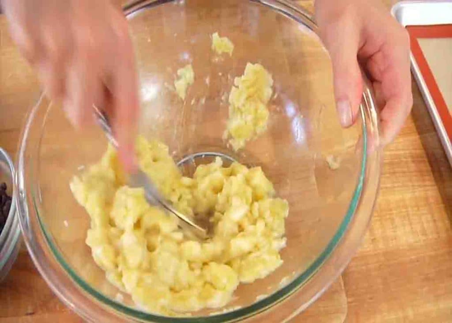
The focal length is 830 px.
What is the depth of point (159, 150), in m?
0.589
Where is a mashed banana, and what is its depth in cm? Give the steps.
Location: (161, 240)
Opposite edges: (76, 198), (284, 244)
Size in the image = √((284 − 76)² + (244 − 198)²) = 213 px
True size ≈ 13.7 cm
Distance = focal length × true size / size in the image = 830 × 13.7 / 213 = 53.4 cm
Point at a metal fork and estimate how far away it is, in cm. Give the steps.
Location: (149, 184)
Opposite edges: (93, 105), (202, 238)
Size in the image = √((202 − 93)² + (238 − 105)²) = 172 px
True size ≈ 11.3 cm
Distance = focal length × true size / size in the image = 830 × 11.3 / 172 = 54.5 cm
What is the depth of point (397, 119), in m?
0.533
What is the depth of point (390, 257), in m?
0.575
